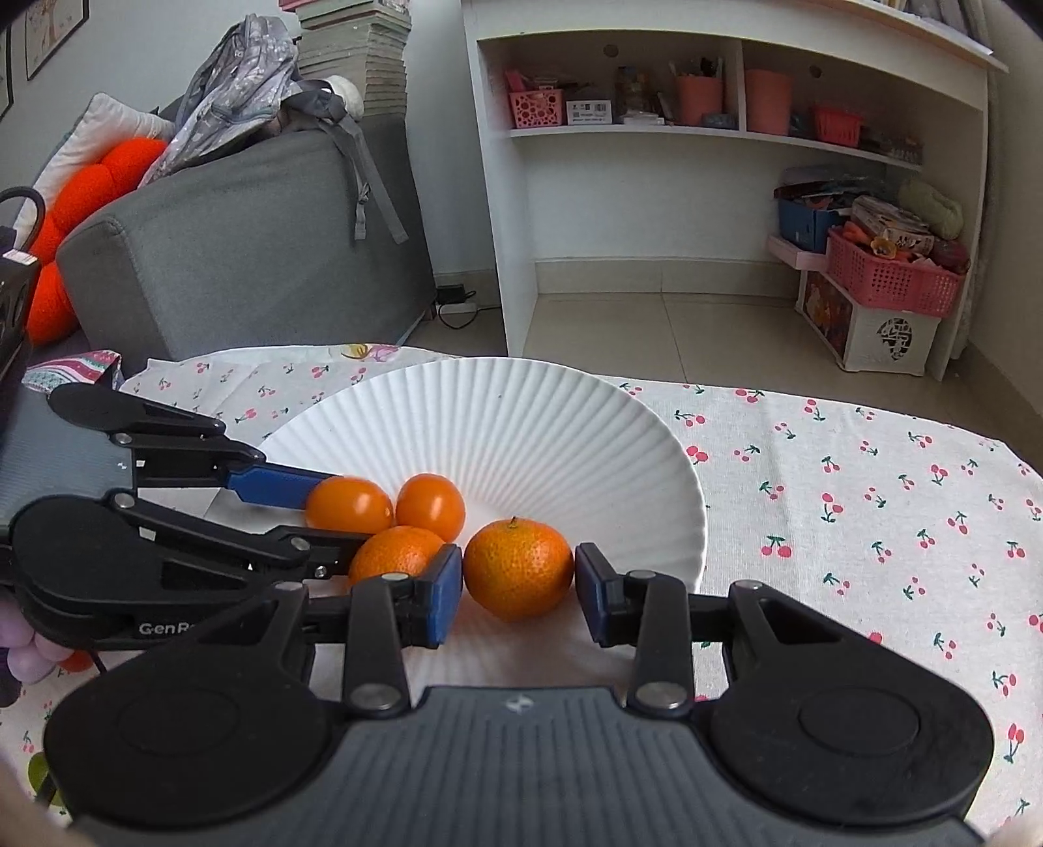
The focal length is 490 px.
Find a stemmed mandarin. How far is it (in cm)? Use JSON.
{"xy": [519, 567], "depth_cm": 13.6}
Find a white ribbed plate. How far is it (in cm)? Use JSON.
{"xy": [522, 424], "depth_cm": 23.4}
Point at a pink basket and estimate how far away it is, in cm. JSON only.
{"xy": [894, 277], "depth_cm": 66.6}
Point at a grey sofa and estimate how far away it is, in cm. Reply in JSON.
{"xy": [229, 248], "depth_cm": 47.9}
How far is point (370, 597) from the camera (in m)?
0.086
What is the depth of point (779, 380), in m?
0.849
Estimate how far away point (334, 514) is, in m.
0.183
